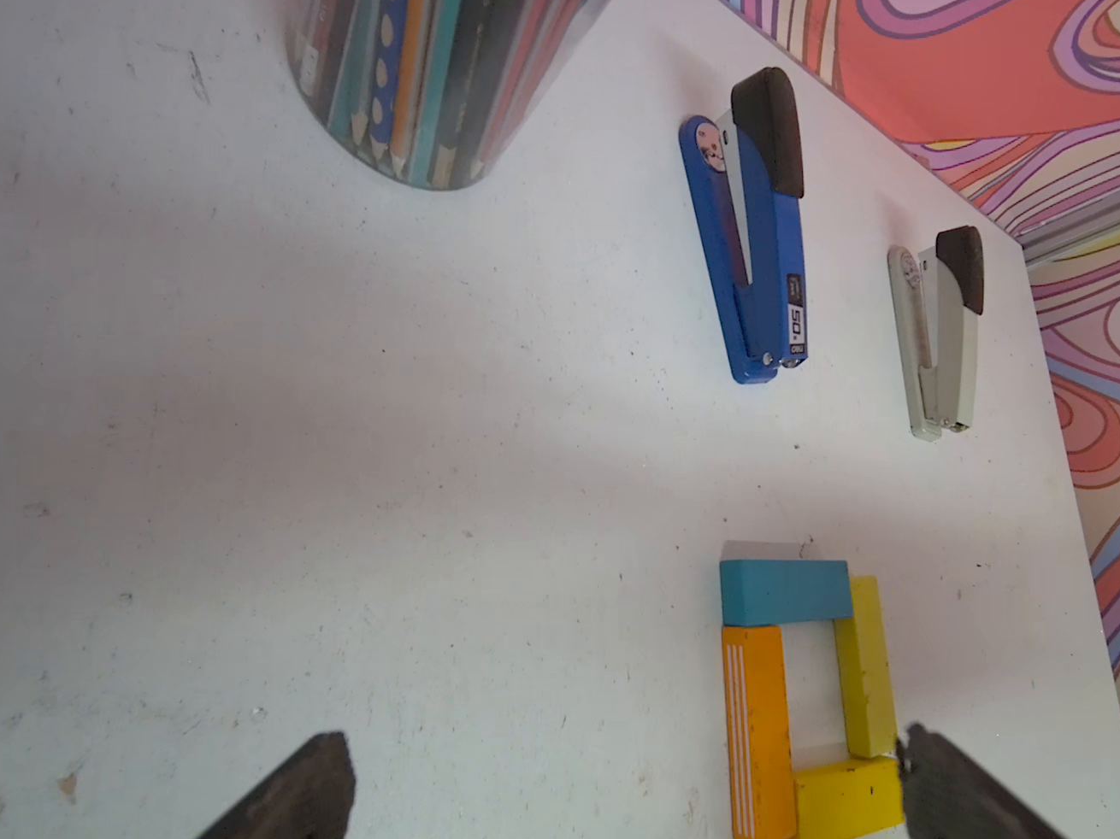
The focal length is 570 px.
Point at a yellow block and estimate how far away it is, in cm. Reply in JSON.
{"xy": [751, 648], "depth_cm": 26.6}
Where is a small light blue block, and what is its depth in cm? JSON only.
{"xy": [769, 591], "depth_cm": 27.6}
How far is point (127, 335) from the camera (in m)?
0.16
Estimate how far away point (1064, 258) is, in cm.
71.1
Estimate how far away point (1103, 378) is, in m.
0.67
